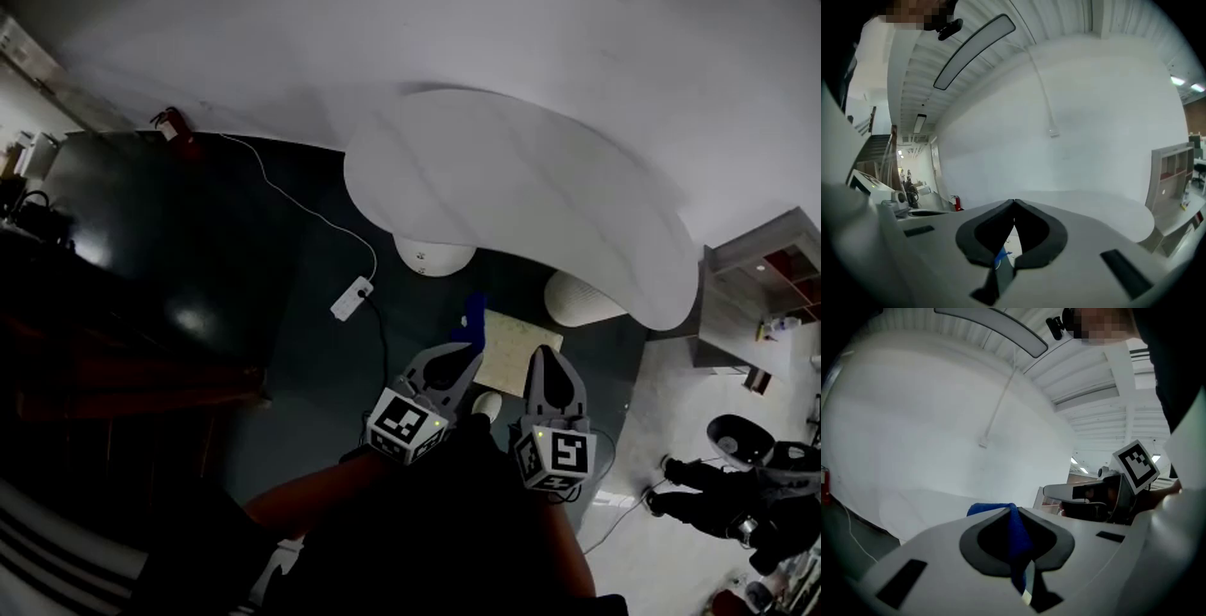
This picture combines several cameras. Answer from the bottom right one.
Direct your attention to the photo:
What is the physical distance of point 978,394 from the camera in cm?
80.9

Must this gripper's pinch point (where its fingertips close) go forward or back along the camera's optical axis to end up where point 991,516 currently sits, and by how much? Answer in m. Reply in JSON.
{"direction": "back", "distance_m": 0.026}

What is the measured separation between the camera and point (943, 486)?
27.86 inches

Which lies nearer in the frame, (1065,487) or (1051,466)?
(1065,487)

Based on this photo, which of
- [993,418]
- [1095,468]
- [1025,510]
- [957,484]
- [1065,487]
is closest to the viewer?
[1025,510]

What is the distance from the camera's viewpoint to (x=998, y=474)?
1014mm

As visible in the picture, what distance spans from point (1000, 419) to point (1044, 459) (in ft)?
3.000

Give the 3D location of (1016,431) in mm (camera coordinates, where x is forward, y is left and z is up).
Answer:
(1107, -38, 392)

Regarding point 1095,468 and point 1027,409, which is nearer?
point 1027,409

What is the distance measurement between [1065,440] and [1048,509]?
148.3 cm

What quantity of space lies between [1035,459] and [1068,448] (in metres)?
1.122

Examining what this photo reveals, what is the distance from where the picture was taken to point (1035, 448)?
4.241ft

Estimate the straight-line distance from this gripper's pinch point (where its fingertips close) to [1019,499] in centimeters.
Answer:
118.6

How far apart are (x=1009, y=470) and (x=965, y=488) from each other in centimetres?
53.0

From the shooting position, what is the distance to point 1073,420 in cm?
176.4

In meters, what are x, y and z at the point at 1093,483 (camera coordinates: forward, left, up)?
(0.111, -0.121, -0.032)

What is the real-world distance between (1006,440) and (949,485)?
0.762 m

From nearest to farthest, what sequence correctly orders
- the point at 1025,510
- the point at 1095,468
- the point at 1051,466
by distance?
the point at 1025,510, the point at 1051,466, the point at 1095,468

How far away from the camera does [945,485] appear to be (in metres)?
0.720

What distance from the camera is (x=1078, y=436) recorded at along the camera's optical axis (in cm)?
223.2

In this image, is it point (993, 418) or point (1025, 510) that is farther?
point (993, 418)

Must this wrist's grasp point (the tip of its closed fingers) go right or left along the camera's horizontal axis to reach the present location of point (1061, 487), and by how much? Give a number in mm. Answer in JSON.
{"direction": "right", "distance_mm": 73}

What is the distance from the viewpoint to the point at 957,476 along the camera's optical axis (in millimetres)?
781

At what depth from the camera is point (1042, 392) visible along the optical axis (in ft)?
4.386

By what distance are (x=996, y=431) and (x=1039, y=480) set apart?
95.6cm

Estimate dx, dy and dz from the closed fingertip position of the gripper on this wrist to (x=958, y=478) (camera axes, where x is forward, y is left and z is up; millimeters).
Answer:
(674, 534, -92)

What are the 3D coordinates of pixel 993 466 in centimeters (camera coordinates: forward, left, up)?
(97.8, 21.6, -3.5)
